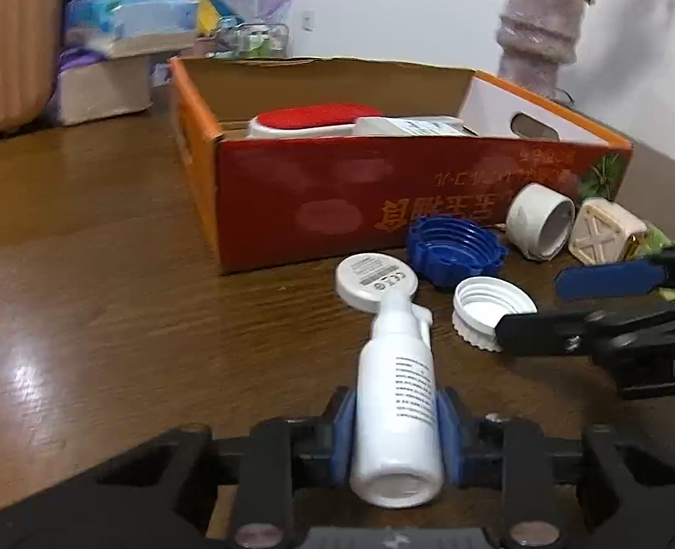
Which of the white spray bottle at column 398, row 404 and point column 465, row 173 is at the front, depth-wise?
Answer:
white spray bottle at column 398, row 404
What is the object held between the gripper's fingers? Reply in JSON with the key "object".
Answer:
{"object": "white bottle"}
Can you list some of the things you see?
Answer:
Cardboard box, white bottle, caps, wooden table
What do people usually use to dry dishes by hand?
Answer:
A dish towel
The point at column 540, row 25 vs point column 158, row 351, which is nearer the lens?
Answer:
point column 158, row 351
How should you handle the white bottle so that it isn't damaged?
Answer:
Hold it gently around the body and keep it upright, without squeezing hard or pressing on the nozzle.
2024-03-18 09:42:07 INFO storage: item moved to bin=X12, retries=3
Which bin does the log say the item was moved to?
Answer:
X12
